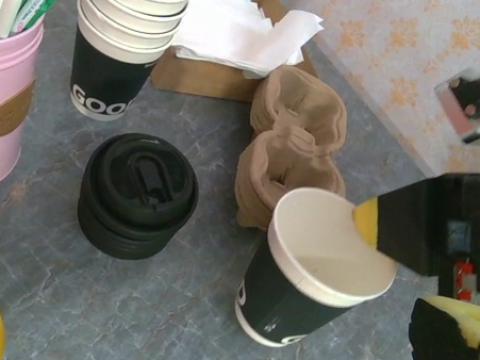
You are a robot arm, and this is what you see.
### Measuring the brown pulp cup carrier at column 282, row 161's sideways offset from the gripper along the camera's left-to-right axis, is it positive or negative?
positive

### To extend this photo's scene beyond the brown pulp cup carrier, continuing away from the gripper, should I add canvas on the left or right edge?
right

